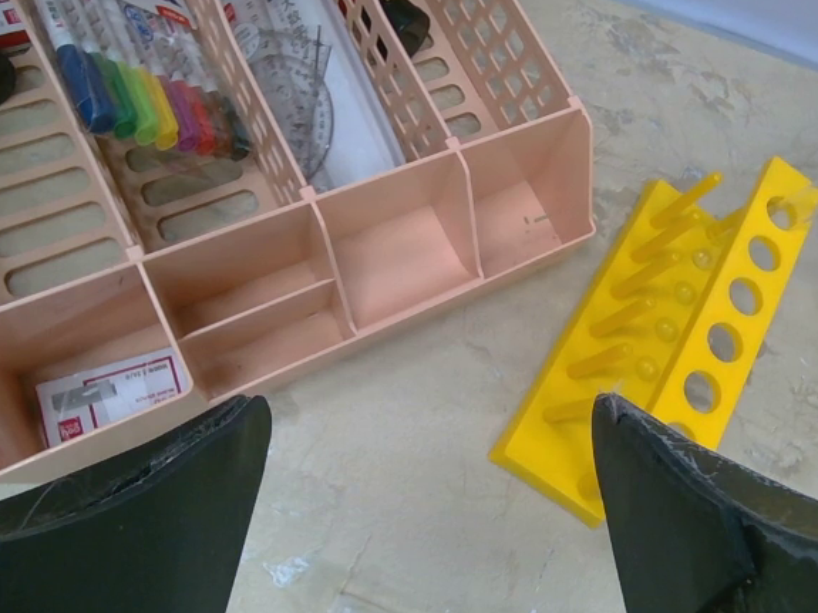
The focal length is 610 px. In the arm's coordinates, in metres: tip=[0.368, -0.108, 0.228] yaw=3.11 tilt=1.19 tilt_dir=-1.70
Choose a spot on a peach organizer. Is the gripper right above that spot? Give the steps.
Peach organizer: pixel (507, 199)
Going straight down, the gripper lands at: (349, 473)
Offset right in the image ≈ 0.093 m
Offset up in the image ≈ 0.181 m
Image right, in the arm's axes = (cos(yaw), sin(yaw)) = (cos(3.11), sin(3.11)) = (-1.000, 0.032)
Image up, in the arm's axes = (-sin(yaw), cos(yaw)) = (-0.032, -1.000)
Move = offset right · image right + offset up · image up = 0.093 · (-1.000, 0.032) + 0.181 · (-0.032, -1.000) = (-0.099, -0.178) m
New position = tip + move = (0.368, -0.108) + (-0.099, -0.178) = (0.269, -0.286) m
Distance to move = √((-0.099)² + (-0.178)²) = 0.204 m
Lined up (within 0.02 m)? 0.204 ≥ 0.02, so no
